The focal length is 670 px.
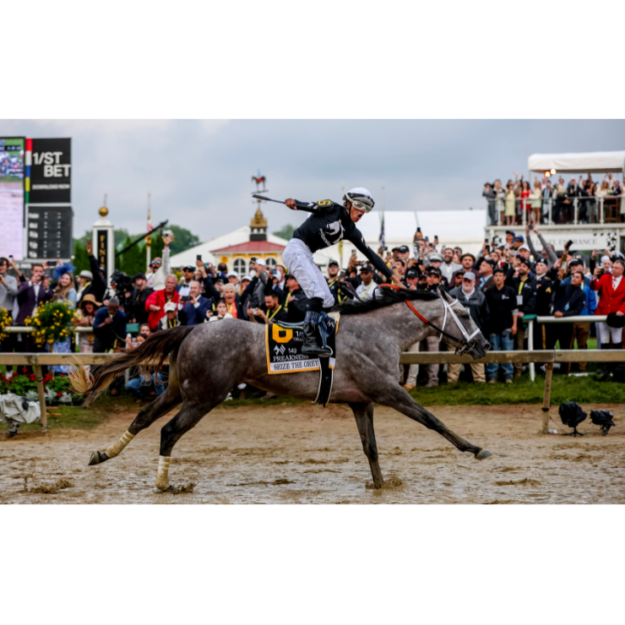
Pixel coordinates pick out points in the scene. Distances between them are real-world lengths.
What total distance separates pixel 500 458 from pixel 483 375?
4241 millimetres

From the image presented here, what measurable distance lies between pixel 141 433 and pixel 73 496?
3.73m

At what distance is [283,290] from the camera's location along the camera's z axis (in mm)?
11936

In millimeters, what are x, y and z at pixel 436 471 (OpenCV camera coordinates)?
(1296, 1667, 7058)

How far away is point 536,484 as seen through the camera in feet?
20.8

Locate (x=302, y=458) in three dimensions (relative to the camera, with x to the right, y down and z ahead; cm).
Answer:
(-12, 173, 799)

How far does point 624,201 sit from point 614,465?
16.0 m

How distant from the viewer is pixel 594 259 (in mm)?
15045

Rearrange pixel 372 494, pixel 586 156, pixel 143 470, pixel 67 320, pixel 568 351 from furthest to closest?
pixel 586 156
pixel 67 320
pixel 568 351
pixel 143 470
pixel 372 494

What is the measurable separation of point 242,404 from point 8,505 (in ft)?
21.3

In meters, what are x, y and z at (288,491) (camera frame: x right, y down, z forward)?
(-0.22, 1.67, 6.29)

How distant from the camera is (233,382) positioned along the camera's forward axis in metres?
6.39

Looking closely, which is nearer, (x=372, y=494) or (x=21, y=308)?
(x=372, y=494)

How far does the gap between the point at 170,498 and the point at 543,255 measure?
11.8m

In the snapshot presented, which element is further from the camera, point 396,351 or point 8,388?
point 8,388

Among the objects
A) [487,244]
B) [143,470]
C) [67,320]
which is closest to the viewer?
[143,470]

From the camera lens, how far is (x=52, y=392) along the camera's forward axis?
10887mm

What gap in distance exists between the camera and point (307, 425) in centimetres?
1017

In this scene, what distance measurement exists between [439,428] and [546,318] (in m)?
6.12

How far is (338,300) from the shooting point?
11.6 meters

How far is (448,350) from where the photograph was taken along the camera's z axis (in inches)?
466

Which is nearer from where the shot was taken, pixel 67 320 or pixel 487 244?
pixel 67 320

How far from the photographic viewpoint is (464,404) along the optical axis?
10958 mm
